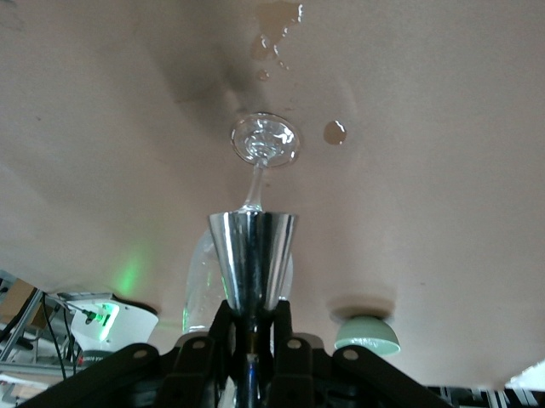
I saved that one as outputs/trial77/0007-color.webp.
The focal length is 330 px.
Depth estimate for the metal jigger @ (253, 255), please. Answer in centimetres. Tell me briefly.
Approximately 13.0 cm.
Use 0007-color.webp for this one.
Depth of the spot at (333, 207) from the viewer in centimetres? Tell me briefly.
It's roughly 40.7 cm from the lens.
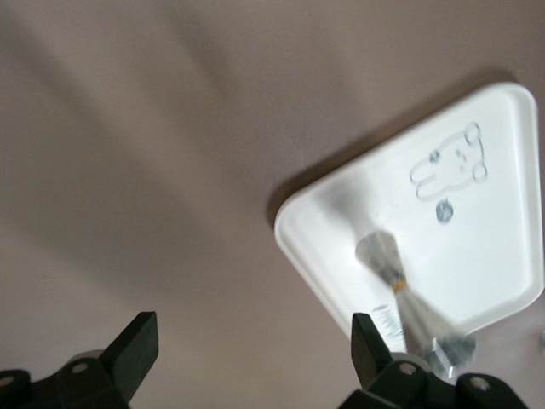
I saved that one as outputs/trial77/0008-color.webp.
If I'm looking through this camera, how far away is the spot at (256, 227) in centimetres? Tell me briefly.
Somewhere near 28.5 cm.
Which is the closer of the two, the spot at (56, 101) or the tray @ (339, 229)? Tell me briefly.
Pretty sure it's the spot at (56, 101).
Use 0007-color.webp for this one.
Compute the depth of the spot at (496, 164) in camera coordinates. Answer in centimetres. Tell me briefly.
Somewhere near 32.5 cm.
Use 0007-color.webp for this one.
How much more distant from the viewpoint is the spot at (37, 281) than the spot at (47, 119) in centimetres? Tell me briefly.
Roughly 40.2 cm.
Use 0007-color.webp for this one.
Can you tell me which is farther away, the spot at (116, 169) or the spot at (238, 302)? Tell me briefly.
The spot at (116, 169) is farther.
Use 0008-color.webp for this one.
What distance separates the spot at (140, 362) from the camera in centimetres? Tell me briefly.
Maybe 13.3 cm.
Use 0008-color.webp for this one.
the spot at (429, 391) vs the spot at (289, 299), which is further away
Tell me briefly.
My answer is the spot at (289, 299).
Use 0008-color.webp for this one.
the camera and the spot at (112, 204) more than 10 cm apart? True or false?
True.
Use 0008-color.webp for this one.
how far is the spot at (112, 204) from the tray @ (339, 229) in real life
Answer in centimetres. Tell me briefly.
Around 19.1 cm.
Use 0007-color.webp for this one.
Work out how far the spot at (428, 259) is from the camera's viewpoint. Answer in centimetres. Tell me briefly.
Roughly 48.4 cm from the viewpoint.
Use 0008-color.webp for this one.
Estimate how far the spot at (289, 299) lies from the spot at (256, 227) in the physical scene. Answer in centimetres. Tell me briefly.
My estimate is 10.2 cm.
